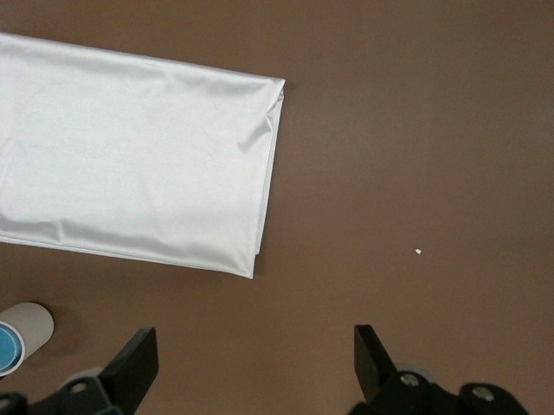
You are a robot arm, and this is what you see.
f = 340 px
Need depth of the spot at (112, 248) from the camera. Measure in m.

0.590 metres or so.

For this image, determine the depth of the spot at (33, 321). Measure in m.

About 0.567 metres.

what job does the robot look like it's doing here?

probably folding or handling fabric

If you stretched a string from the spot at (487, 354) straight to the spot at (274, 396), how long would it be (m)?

0.419 metres

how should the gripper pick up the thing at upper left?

pinch a folded edge gently

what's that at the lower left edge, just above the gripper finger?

a whitish cylinder with a blue end

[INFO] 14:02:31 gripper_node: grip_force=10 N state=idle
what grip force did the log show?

10 N

